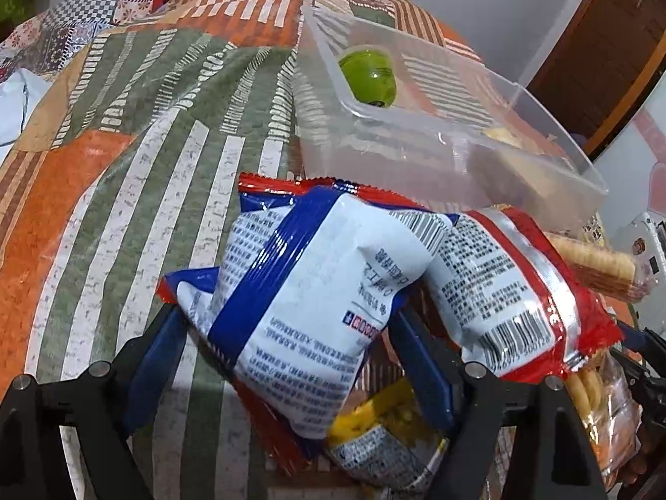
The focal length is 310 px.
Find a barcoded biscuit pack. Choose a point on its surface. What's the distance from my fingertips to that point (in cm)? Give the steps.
Where the fingertips would meet: pixel (288, 306), depth ≈ 13.1 cm
Barcoded biscuit pack: pixel (319, 261), depth ≈ 8.6 cm
Forward = object depth − fingertip depth = 8.6 − 13.1 = -4.5 cm
Right of the fingertips ≈ 0.9 cm
Down from the fingertips ≈ -2.5 cm
Distance = √(forward² + right² + down²) = √((-4.5)² + 0.9² + (-2.5)²) = 5.2 cm
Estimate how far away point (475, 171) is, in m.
0.126
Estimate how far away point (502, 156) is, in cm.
11.6
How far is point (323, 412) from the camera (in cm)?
8.3
